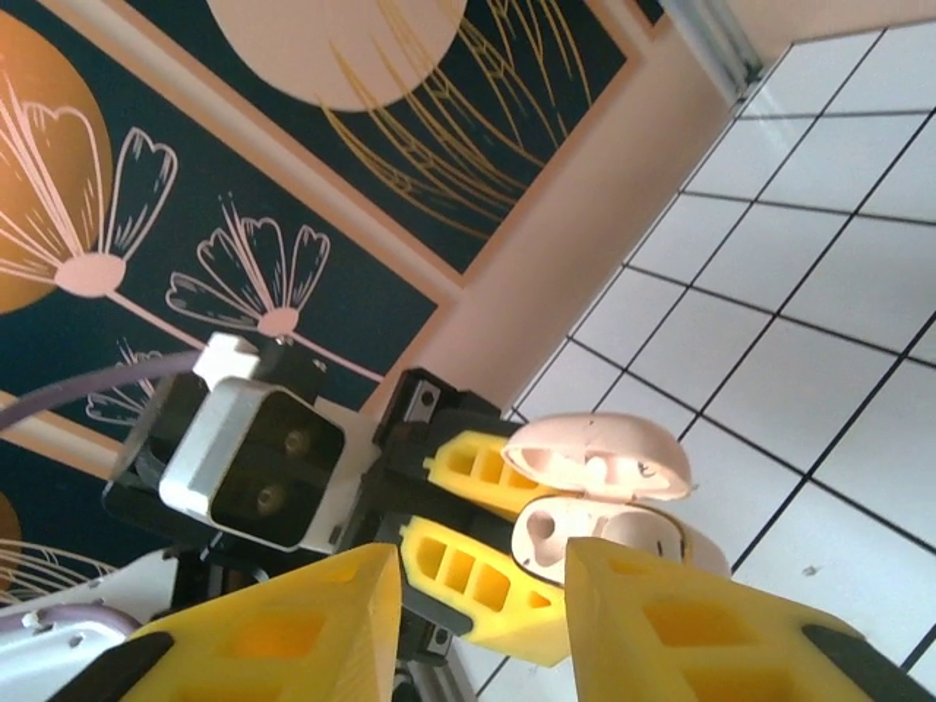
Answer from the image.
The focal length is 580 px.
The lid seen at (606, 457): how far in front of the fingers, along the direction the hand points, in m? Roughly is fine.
Roughly 0.05 m.
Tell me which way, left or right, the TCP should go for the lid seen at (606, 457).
Right.
